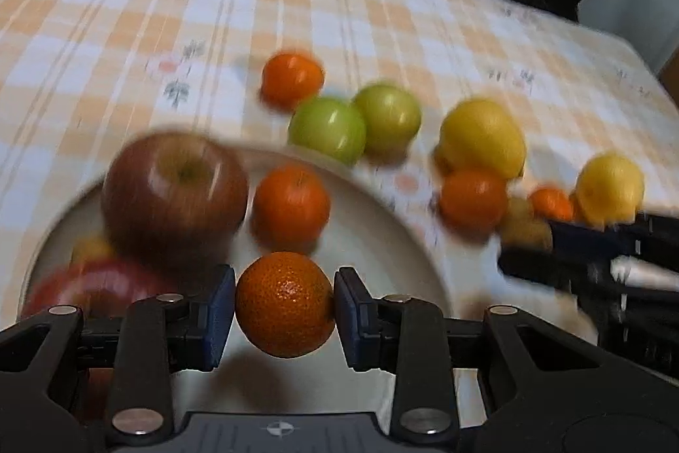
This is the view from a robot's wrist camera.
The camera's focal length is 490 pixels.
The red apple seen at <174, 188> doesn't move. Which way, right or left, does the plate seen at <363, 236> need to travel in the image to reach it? left
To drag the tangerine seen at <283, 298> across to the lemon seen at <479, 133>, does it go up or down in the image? up
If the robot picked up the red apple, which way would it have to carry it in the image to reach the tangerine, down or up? down
